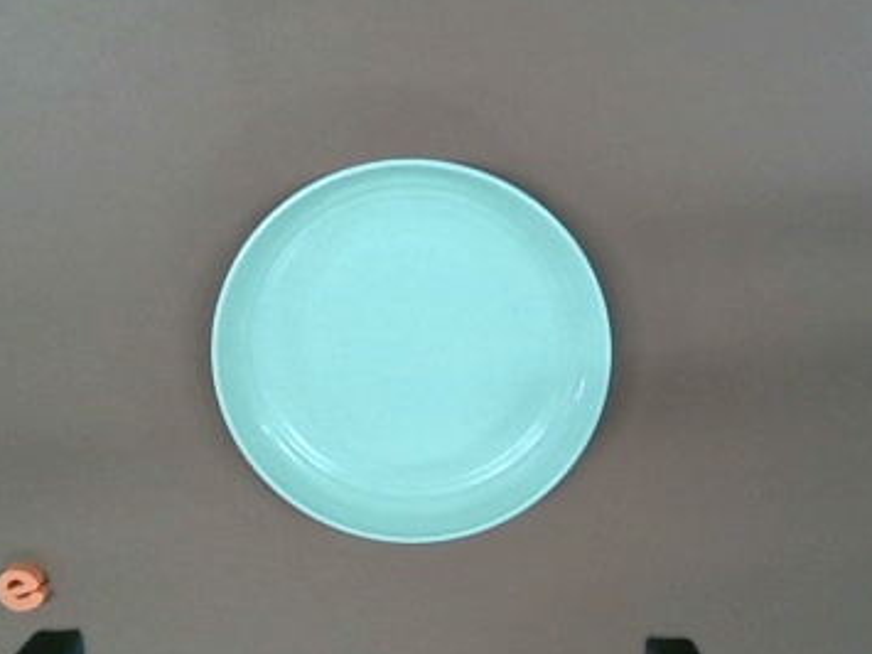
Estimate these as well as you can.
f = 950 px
Prompt: Depth of the green plate near column 411, row 350 from the viewer?
Response: Roughly 493mm.

Prompt: would the green plate near column 411, row 350 be more than 460mm across
Yes or no?
Response: No

